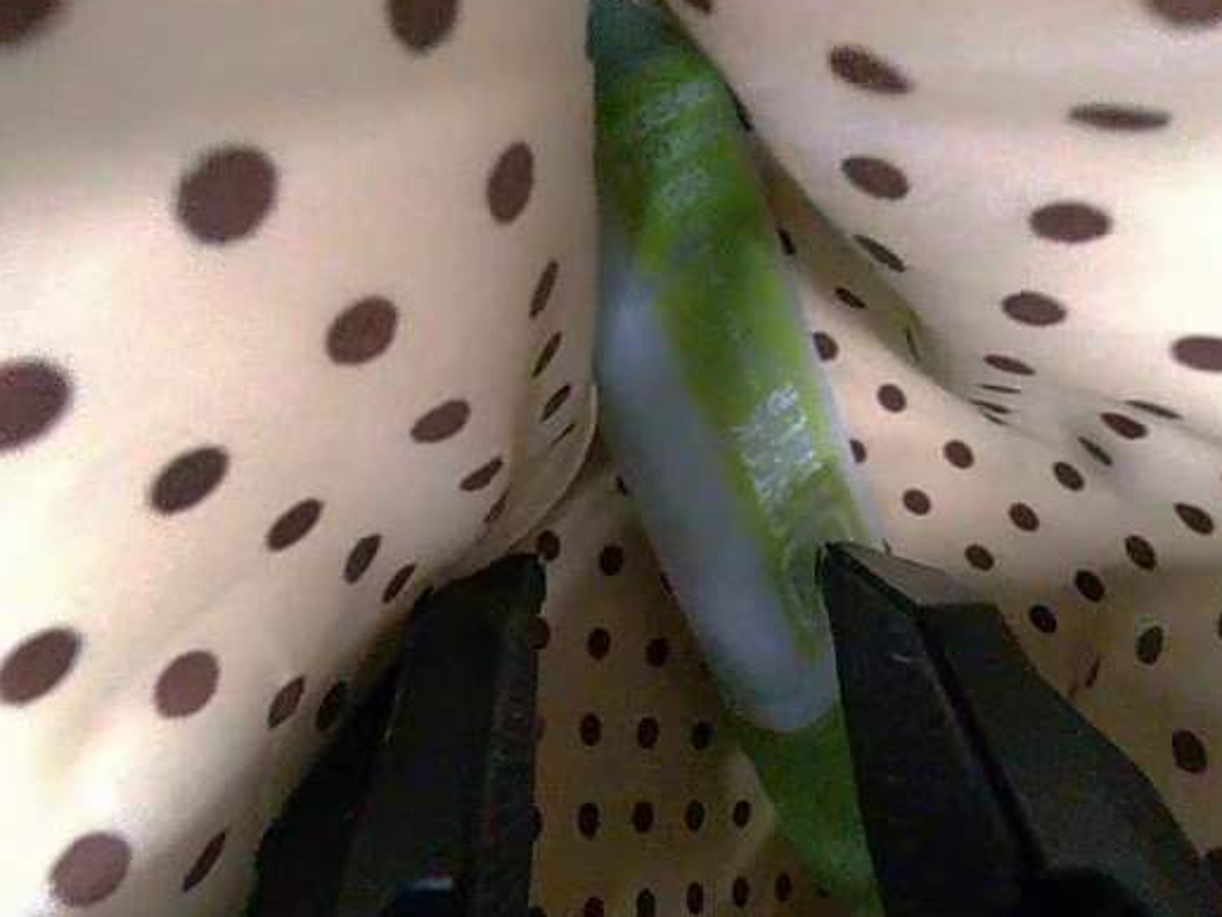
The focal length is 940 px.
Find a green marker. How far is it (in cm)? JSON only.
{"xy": [728, 453], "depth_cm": 10.4}
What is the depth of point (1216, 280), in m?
0.065
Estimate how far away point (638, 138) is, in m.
0.092
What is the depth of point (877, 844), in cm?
8.1
